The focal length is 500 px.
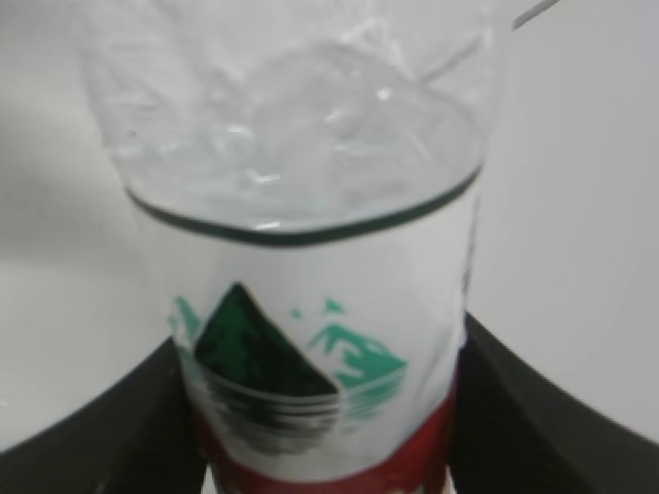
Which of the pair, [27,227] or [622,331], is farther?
[622,331]

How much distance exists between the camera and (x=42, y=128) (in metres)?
0.234

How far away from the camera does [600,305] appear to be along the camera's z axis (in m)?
0.328

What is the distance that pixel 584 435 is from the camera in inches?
2.68

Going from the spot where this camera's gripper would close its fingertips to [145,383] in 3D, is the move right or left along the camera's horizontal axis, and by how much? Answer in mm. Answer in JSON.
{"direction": "left", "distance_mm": 29}

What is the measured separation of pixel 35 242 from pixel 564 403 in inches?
8.02

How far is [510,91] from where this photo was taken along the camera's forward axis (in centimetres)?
33.4

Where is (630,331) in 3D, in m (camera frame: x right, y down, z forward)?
(0.186, 0.065, 0.317)

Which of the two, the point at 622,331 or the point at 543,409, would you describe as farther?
the point at 622,331

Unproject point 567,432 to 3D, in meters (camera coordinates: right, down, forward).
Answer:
(0.032, 0.028, 0.069)

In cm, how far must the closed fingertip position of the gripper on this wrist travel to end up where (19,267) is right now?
14.3

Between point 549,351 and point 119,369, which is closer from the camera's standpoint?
point 119,369

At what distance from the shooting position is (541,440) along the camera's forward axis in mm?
67

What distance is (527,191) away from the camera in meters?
0.336

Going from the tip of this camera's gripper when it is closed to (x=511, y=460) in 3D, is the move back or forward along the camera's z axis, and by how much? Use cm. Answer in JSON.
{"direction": "back", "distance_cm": 5.0}

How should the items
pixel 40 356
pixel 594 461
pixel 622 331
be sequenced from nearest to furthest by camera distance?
pixel 594 461, pixel 40 356, pixel 622 331

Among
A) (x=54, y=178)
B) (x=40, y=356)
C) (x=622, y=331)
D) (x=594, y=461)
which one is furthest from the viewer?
(x=622, y=331)

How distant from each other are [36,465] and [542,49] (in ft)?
1.165

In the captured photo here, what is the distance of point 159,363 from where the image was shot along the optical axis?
0.089 meters

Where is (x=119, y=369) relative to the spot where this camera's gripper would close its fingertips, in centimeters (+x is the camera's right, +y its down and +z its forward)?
(-8.5, 3.2, 8.6)

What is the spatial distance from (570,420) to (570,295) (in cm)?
29.3

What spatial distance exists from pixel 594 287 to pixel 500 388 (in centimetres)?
28.7

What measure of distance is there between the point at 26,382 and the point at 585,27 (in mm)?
367

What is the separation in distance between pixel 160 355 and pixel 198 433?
1.6cm

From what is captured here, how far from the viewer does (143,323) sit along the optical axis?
22.5 centimetres

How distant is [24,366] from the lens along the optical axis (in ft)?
0.598

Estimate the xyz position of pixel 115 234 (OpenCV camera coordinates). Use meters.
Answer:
(-0.101, 0.003, 0.237)
